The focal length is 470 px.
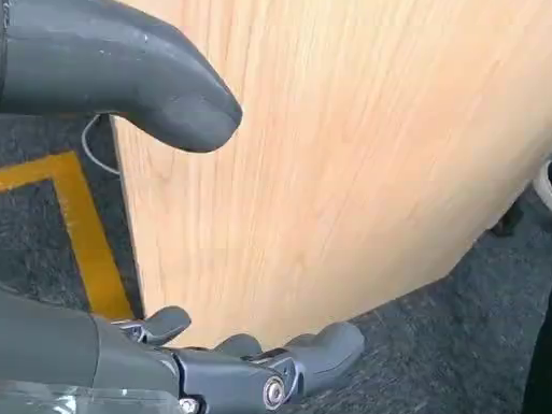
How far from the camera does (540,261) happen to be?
990mm

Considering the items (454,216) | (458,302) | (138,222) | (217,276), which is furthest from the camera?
(458,302)

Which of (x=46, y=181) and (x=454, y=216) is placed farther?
(x=46, y=181)

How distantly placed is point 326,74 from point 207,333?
14.00 inches

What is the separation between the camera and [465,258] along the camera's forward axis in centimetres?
95.4

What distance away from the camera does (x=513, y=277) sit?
0.947 m

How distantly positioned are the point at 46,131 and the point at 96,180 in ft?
0.608

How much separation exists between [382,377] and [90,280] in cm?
50.6

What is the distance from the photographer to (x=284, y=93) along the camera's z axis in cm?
31.9

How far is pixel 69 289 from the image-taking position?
2.439ft

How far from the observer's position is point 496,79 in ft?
1.453

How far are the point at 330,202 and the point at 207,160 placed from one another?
0.171m

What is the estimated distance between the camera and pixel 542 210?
110.0 cm

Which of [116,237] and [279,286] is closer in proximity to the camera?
[279,286]

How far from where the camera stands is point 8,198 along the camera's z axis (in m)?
0.839

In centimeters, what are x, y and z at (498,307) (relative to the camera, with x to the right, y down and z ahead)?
(41.2, 18.7, 89.2)

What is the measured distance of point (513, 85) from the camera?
1.535 ft

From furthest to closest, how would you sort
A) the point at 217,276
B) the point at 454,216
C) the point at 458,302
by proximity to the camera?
the point at 458,302 → the point at 454,216 → the point at 217,276

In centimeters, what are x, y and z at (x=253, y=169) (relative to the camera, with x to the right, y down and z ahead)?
(-1.9, -2.9, 36.5)

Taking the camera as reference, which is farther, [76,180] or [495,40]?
[76,180]

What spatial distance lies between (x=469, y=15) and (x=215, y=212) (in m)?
0.242

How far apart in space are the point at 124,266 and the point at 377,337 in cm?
45.1

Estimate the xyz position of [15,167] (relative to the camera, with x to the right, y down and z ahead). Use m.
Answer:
(-0.520, -0.080, 0.890)
